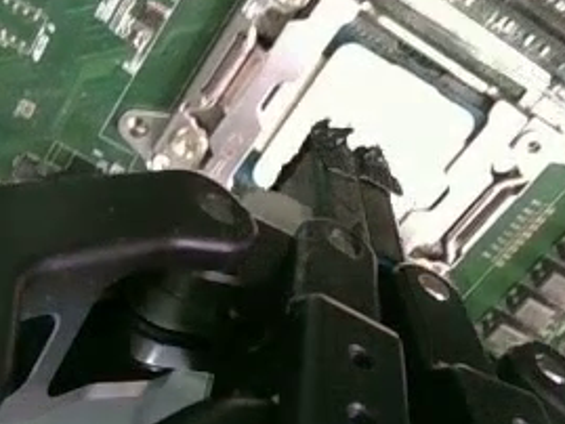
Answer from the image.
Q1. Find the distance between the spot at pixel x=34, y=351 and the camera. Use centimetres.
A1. 9 centimetres

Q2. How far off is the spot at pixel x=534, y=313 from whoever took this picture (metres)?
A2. 0.23 metres

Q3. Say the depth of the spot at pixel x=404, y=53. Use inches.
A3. 8 inches

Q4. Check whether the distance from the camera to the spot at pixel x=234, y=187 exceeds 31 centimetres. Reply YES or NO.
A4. NO

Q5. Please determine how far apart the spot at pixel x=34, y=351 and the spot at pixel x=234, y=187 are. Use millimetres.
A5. 119 millimetres

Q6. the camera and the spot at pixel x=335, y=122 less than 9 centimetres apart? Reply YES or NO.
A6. NO

